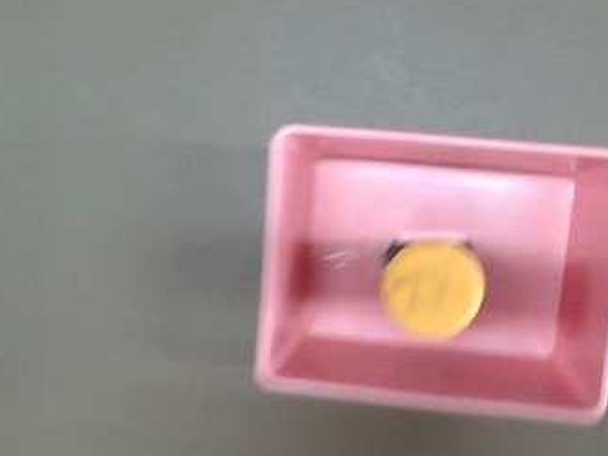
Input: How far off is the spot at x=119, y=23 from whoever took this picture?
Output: around 36.9 cm
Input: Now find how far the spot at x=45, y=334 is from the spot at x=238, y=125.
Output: around 15.2 cm
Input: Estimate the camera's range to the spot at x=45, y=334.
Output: around 38.4 cm
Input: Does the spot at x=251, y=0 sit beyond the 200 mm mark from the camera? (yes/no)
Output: yes
